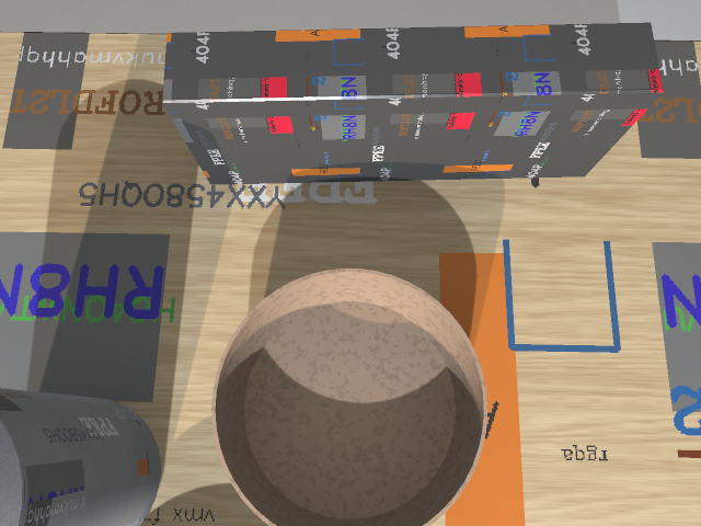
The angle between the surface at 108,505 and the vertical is 0 deg.
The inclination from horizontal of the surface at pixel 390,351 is 0 deg.
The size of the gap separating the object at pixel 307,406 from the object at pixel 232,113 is 5.8 cm.
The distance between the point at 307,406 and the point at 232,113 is 13.0 cm.
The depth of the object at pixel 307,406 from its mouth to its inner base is 4.2 cm.
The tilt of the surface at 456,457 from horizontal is 83 deg.
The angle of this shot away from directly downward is 15 deg.
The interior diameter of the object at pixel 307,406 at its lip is 10.2 cm.
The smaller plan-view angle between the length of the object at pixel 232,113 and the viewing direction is 89 deg.
